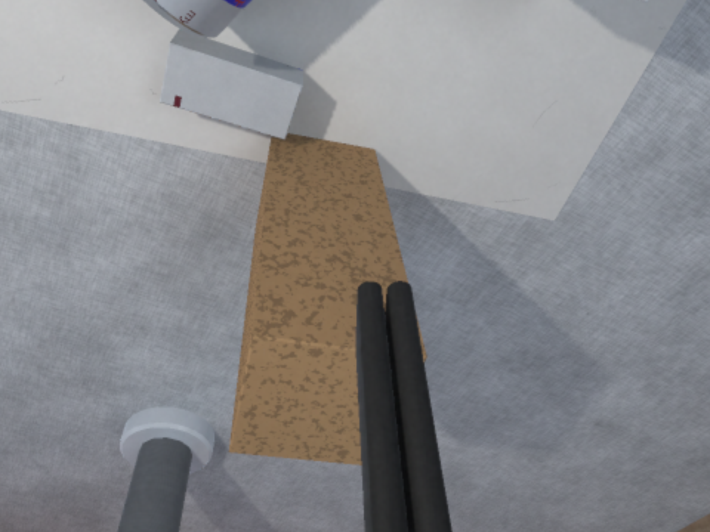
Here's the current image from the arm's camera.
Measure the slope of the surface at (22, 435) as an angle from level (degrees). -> 0
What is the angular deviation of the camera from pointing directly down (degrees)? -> 39
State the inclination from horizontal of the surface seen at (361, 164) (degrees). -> 90
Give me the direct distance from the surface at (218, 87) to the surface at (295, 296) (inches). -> 6
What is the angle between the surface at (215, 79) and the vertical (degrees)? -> 90
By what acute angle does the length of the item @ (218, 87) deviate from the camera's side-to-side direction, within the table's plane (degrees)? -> 21
